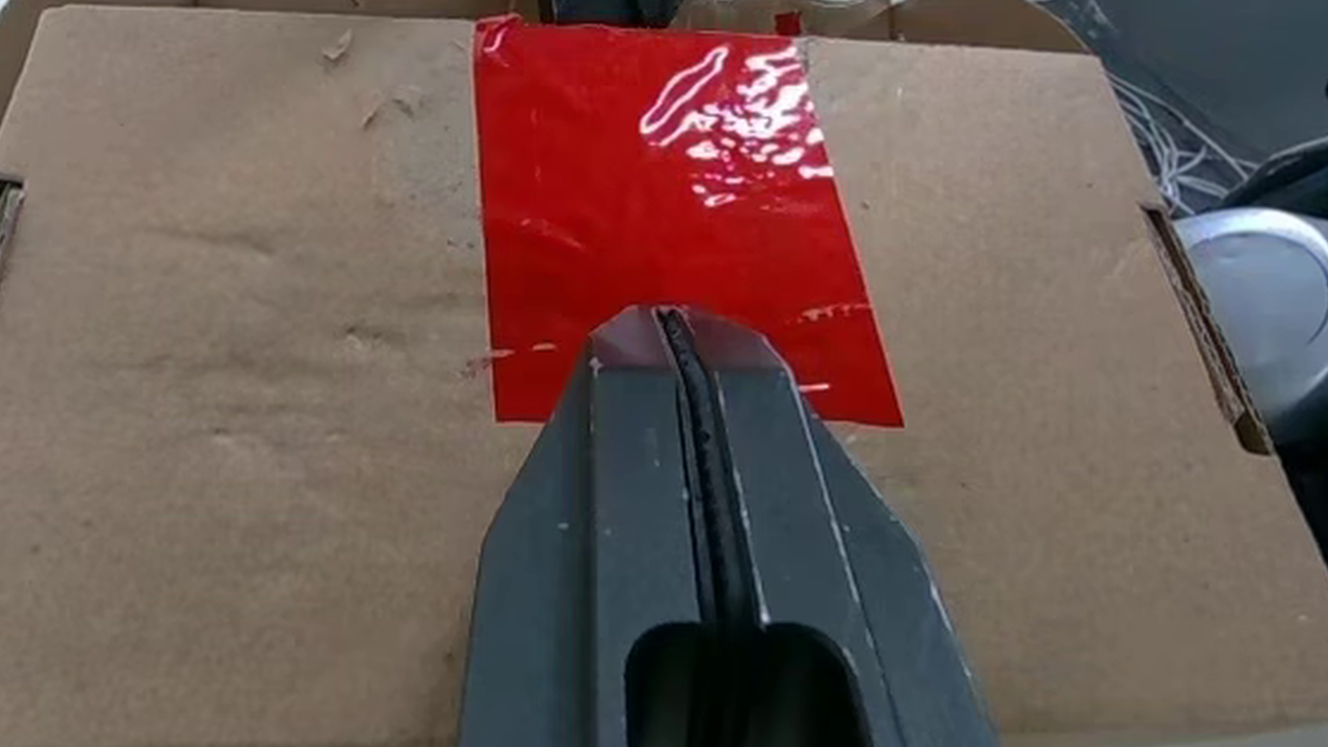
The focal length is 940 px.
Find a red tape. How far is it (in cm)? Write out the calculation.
Location: (655, 170)
Endpoints: (484, 218), (846, 223)
Apparent size = √((846 - 484)² + (223 - 218)²) = 362 px
Physical size ≈ 4.6 cm
Distance = focal length × physical size / apparent size = 940 × 4.6 / 362 = 11.9 cm
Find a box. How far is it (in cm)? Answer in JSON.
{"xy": [201, 467], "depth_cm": 9.6}
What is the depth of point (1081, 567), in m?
0.100
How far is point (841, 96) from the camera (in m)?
0.132
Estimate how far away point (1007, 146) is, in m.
0.131
